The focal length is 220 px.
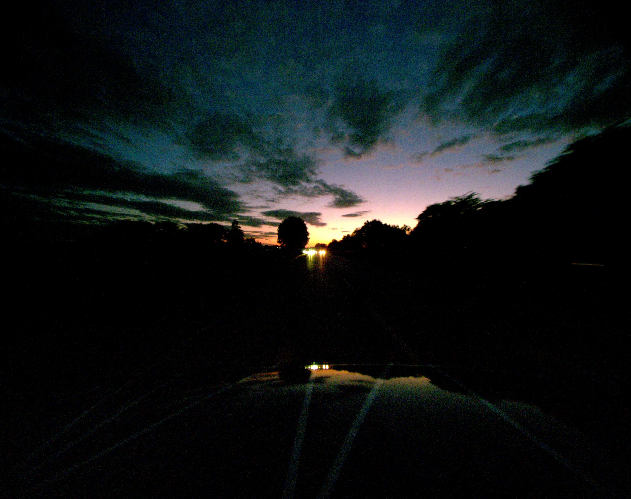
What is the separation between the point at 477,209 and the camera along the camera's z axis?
3165 centimetres

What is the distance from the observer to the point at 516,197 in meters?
38.5

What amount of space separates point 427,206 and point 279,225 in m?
41.6

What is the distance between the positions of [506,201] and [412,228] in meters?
39.6

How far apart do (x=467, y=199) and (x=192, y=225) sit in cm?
6990

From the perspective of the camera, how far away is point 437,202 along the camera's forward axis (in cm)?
3616

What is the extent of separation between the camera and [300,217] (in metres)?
70.8

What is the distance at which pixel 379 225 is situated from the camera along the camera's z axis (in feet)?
240

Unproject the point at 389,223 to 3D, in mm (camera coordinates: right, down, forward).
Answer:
(21032, -8110, 63848)

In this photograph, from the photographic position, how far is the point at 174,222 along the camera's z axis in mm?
68073

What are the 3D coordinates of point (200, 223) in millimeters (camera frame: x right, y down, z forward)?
(-35773, -8770, 68021)

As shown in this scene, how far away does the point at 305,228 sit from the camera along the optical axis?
7106cm

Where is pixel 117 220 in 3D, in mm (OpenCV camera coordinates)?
(-54841, -8583, 61156)

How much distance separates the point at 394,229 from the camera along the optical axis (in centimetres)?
5838

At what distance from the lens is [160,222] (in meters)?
64.6
